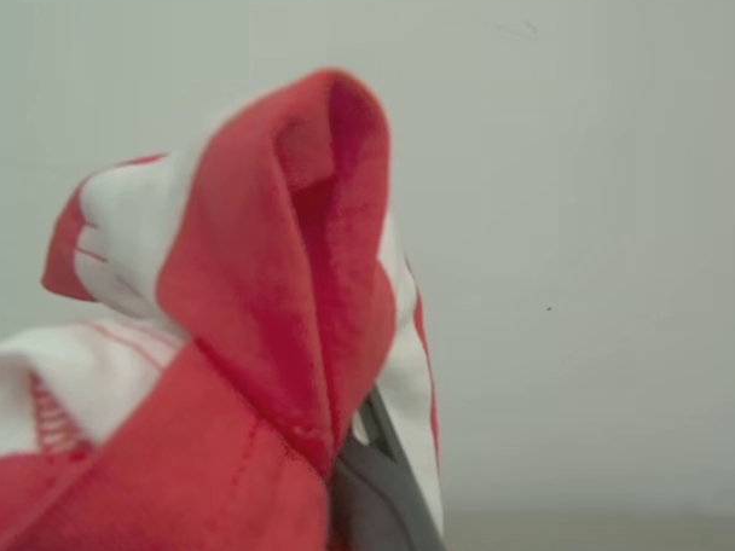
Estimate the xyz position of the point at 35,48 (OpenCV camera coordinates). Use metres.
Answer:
(-0.296, -0.201, 0.515)

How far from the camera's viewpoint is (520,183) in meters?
0.635

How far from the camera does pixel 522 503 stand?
725 millimetres

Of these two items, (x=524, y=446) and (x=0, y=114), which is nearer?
(x=0, y=114)

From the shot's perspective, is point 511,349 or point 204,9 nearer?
point 204,9

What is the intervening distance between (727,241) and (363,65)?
459 mm

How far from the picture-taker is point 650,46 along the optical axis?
633 millimetres

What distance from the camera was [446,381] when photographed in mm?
667

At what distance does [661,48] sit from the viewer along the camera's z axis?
0.636 m

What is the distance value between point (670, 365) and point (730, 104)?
0.296 metres

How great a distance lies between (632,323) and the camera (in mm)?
699

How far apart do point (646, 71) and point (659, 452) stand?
451 millimetres

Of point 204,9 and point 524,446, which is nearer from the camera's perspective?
point 204,9

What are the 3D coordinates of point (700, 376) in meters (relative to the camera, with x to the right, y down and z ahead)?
(0.402, 0.124, 0.736)

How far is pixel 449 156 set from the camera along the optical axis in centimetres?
61.4

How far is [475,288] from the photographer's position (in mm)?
651

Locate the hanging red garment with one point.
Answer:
(230, 428)

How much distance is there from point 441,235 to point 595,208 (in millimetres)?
171
